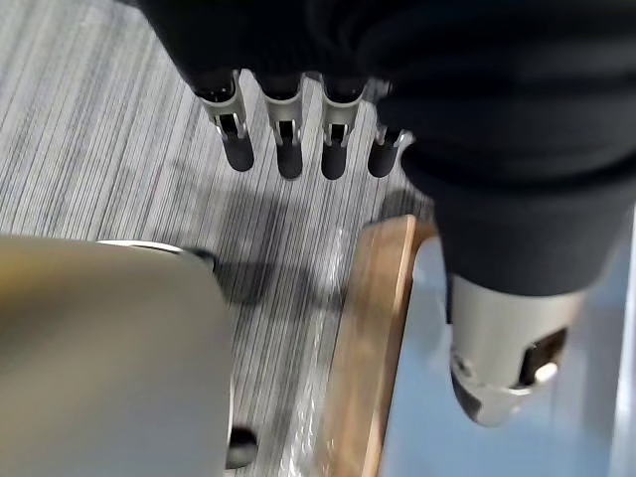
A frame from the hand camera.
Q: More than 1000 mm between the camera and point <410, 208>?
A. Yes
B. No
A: B
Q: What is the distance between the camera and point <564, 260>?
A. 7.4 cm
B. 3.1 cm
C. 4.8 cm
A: A
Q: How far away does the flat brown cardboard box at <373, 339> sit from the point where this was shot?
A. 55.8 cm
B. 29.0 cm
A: A
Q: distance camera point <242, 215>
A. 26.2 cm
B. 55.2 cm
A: B
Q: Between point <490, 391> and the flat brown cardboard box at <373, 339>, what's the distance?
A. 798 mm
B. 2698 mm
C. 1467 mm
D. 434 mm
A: D
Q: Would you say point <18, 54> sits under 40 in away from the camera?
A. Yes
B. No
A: A
